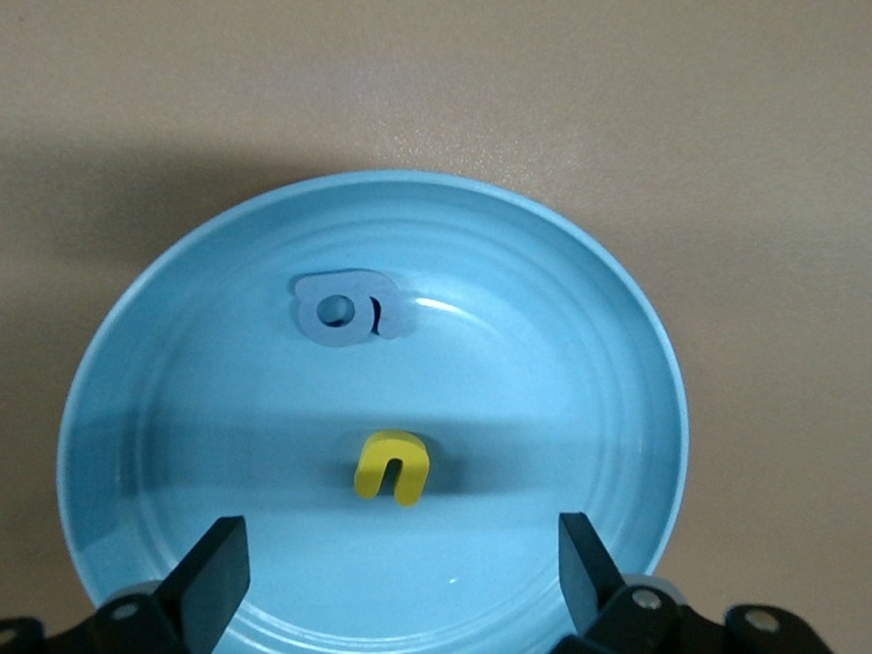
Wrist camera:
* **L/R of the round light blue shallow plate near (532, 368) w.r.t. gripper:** right
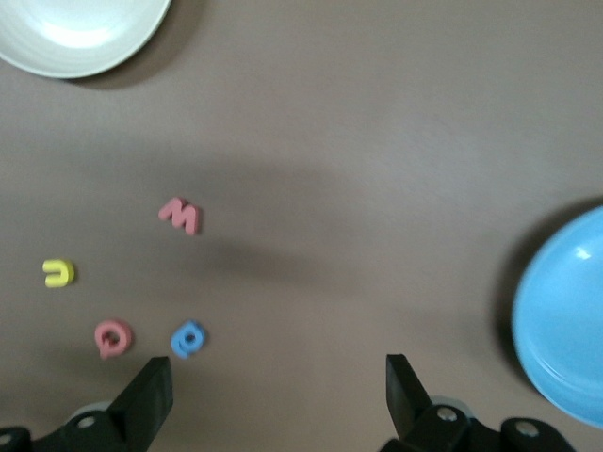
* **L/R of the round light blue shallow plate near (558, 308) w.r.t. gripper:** right
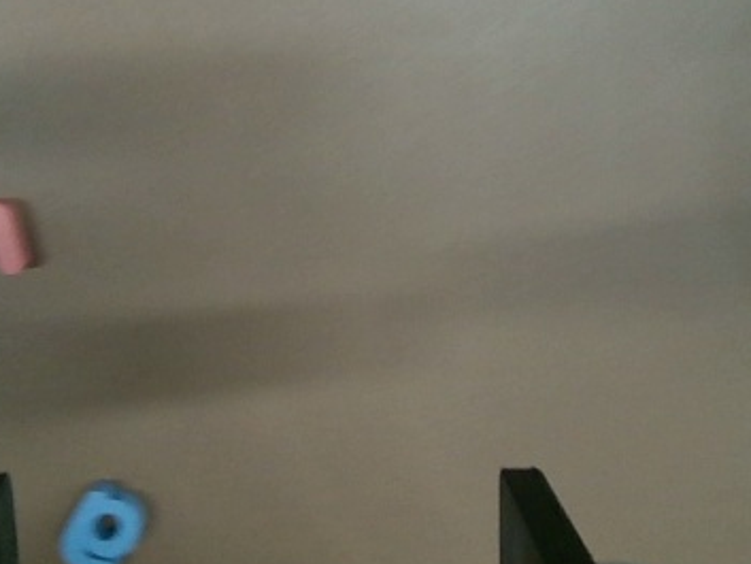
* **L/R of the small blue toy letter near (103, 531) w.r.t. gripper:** left
